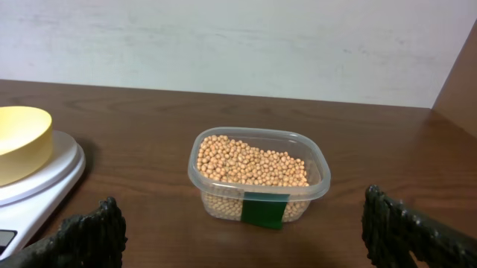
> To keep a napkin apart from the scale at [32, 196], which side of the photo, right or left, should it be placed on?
right
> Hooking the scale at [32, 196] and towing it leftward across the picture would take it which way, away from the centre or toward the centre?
away from the centre
